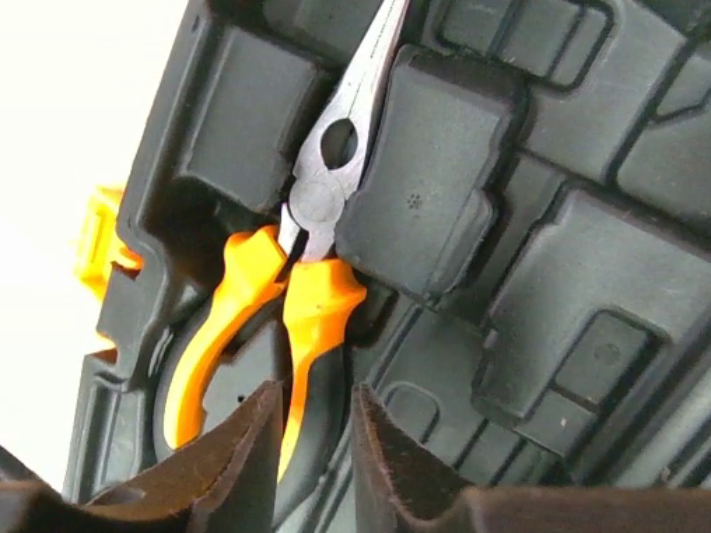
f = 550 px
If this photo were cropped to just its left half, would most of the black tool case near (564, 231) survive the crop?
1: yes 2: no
2: no
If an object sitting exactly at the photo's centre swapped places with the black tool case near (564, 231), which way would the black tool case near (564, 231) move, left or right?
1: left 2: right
1: left
